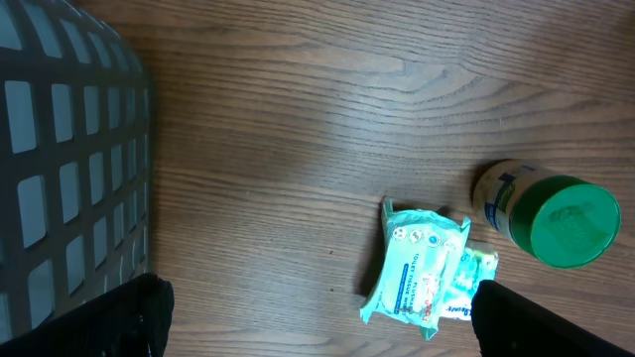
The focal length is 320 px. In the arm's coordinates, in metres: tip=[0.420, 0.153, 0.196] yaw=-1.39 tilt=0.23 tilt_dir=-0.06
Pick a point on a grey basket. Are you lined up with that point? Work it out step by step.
Grey basket: at (75, 88)
Spot straight below the gripper: (305, 164)
Error right in the picture: about -0.103 m
Error up in the picture: about 0.060 m
Picture right, in the arm's axes = (cos(yaw), sin(yaw)) = (cos(-1.39), sin(-1.39)) = (0.180, -0.984)
Picture up, in the arm's axes = (-sin(yaw), cos(yaw)) = (0.984, 0.180)
Move = error right * picture right + error up * picture up = -0.103 * (0.180, -0.984) + 0.060 * (0.984, 0.180) = (0.040, 0.112) m
Goal = tip + move = (0.420, 0.153) + (0.040, 0.112) = (0.460, 0.265) m
Distance to move = sqrt(0.040^2 + 0.112^2) = 0.119 m
Lined up (within 0.02 m)? 0.119 >= 0.02, so no
